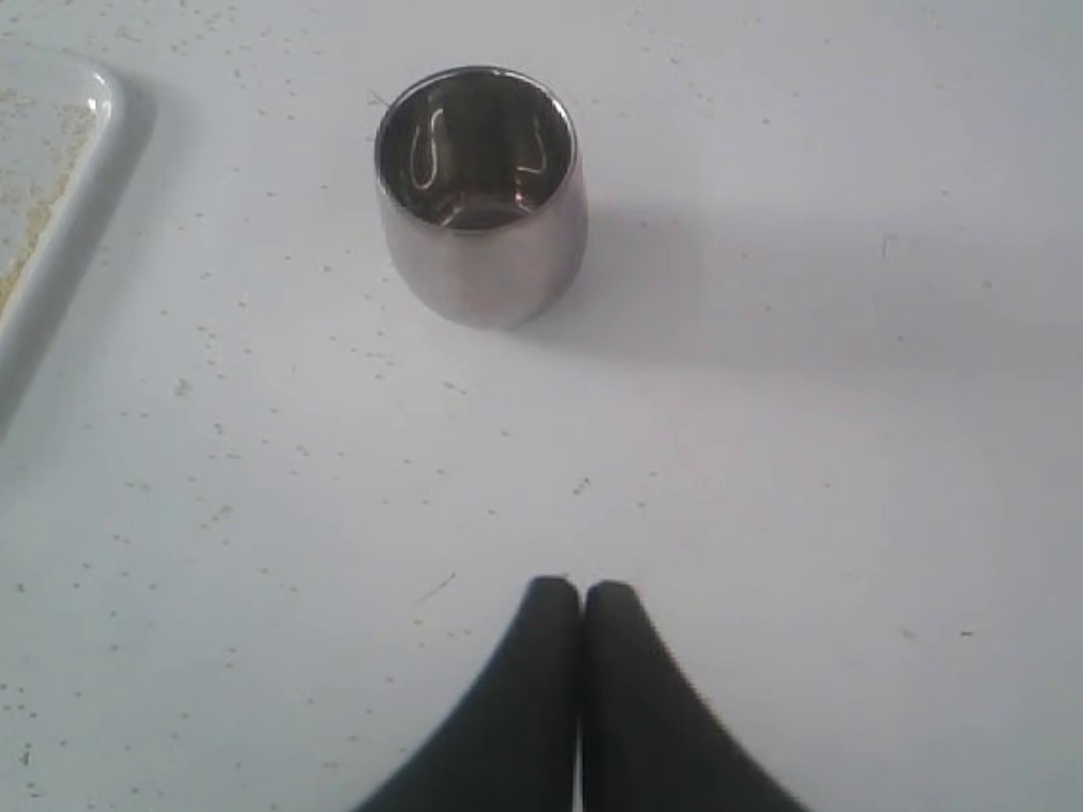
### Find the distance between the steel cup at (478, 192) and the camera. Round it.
37 cm.

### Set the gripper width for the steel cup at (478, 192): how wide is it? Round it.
7 cm.

